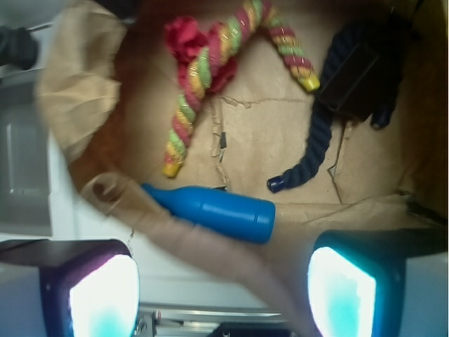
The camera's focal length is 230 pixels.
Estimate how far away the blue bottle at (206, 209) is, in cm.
17.4
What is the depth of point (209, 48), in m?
0.147
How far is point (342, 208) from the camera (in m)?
0.190
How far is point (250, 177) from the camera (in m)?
0.200
